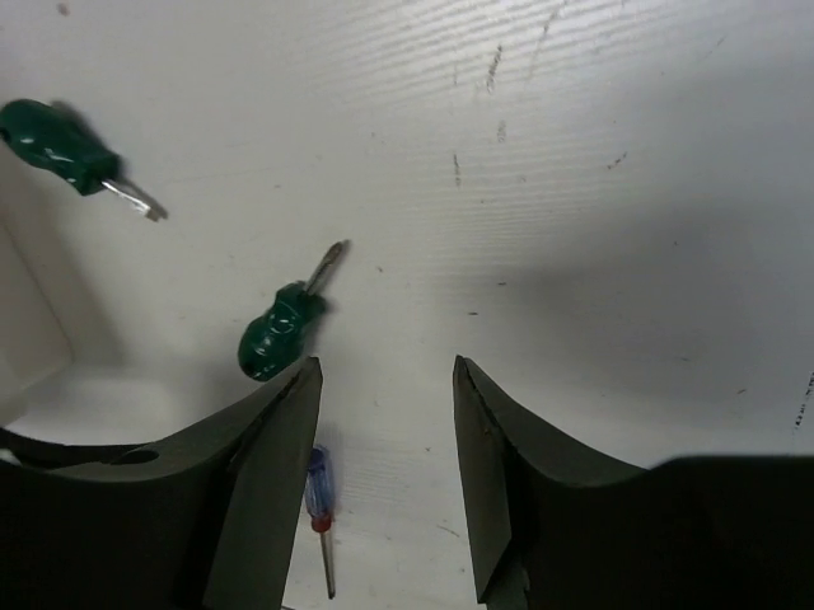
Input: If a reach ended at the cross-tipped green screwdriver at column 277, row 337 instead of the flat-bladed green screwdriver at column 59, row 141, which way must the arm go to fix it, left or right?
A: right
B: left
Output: B: left
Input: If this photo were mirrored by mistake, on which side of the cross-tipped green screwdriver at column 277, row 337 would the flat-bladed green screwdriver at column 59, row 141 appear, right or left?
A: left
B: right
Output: B: right
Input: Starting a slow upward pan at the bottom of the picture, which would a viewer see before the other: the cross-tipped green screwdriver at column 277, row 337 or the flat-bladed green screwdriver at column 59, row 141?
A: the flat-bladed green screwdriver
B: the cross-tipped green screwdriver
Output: B: the cross-tipped green screwdriver
